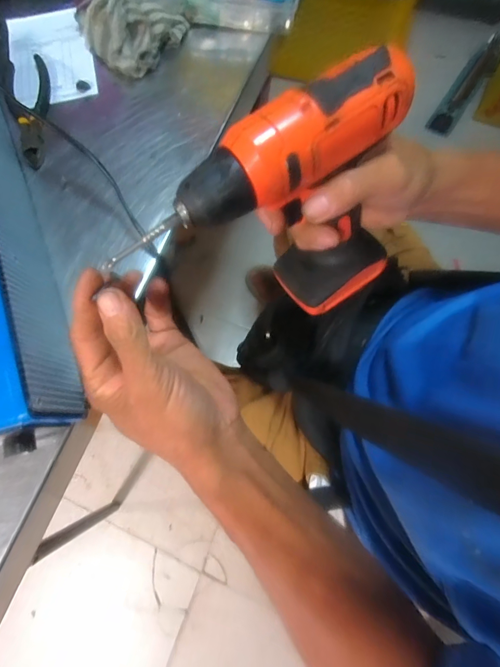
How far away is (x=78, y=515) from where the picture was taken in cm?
87.9

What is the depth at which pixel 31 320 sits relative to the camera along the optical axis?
23.0cm

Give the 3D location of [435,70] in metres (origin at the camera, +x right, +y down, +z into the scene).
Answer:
(0.793, -1.152, 1.556)

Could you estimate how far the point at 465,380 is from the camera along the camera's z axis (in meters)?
0.29

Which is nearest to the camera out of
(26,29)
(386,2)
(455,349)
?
(455,349)

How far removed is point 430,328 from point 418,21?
66.84 inches

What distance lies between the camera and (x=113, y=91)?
36.0 cm

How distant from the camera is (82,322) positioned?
205 millimetres

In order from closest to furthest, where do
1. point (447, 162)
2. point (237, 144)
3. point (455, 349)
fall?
point (237, 144), point (447, 162), point (455, 349)

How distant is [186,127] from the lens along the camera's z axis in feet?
1.14

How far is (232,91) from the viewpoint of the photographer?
377 millimetres

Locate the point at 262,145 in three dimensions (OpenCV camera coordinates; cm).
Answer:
(0.5, -9.8, 17.8)

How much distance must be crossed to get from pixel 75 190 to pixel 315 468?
38.9 cm

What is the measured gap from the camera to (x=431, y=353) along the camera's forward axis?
336 millimetres

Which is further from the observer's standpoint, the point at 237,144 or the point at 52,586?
the point at 52,586

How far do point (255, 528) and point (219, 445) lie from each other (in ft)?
0.20

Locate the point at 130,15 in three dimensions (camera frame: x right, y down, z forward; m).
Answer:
(-0.132, -0.348, 0.346)

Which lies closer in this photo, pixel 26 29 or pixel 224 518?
pixel 224 518

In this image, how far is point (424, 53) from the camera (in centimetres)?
148.0

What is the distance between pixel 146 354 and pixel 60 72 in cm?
37.9

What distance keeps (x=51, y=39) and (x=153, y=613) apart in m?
1.20

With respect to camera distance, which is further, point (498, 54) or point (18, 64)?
point (498, 54)

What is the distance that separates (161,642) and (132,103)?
3.863ft
